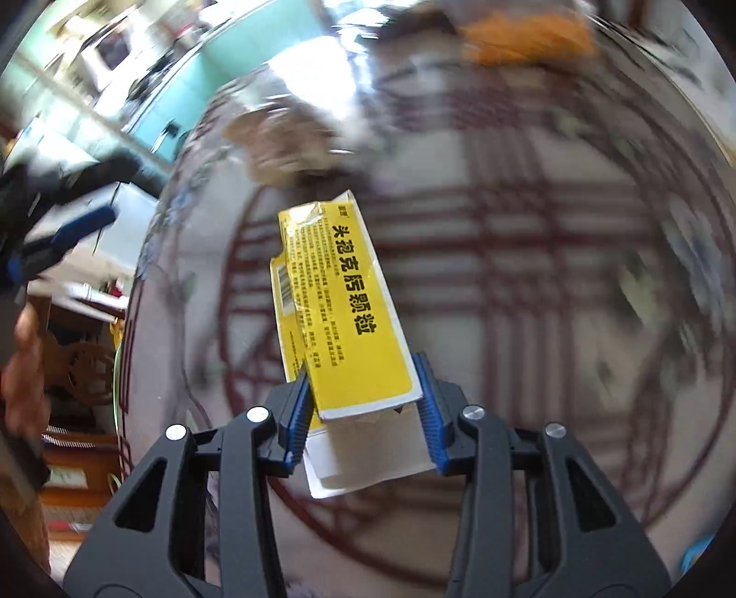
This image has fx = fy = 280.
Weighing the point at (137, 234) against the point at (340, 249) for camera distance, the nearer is the point at (340, 249).
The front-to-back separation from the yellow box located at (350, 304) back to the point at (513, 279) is 2.7cm.
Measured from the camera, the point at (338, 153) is 21.5cm away.
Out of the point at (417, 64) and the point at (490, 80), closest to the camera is the point at (490, 80).
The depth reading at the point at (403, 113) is 20.9cm.
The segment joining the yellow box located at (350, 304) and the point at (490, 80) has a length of 24.3cm.
